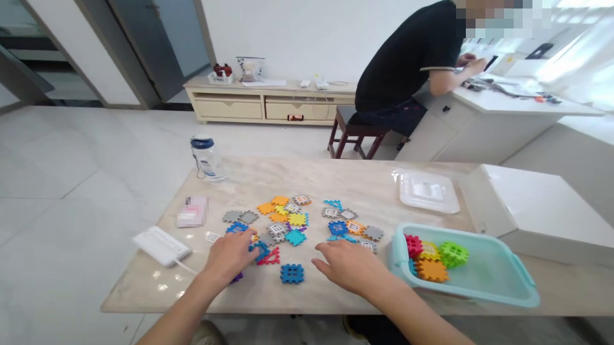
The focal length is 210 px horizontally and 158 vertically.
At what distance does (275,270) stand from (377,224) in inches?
13.51

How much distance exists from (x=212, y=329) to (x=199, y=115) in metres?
2.005

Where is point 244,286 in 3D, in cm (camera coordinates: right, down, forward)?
(-14.6, 35.6, 44.1)

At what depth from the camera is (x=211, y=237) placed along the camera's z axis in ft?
1.748

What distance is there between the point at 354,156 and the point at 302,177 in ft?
3.627

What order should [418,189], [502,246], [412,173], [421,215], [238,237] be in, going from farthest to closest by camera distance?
[412,173], [418,189], [421,215], [502,246], [238,237]

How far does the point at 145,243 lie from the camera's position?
47.3 cm

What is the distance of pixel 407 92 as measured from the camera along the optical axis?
41.13 inches

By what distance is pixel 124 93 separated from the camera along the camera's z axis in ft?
6.434

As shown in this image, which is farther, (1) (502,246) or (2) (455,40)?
(2) (455,40)

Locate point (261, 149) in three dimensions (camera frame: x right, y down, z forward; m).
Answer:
(-0.396, -0.261, 1.790)

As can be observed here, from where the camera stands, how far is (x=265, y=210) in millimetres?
633

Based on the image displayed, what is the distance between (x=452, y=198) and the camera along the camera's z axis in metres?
0.760

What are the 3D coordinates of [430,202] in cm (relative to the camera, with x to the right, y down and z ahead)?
(42.7, 14.2, 73.0)

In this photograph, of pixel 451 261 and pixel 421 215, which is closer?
pixel 451 261

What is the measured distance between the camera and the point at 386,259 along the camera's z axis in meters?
0.536

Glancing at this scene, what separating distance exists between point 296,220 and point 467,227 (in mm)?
540

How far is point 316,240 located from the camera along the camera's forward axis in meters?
0.555

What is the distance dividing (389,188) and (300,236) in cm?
42.2

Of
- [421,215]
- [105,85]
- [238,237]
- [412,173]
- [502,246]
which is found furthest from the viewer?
[105,85]

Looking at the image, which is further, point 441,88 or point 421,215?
point 441,88

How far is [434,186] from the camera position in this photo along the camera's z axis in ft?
2.653

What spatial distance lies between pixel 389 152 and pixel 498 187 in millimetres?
1274
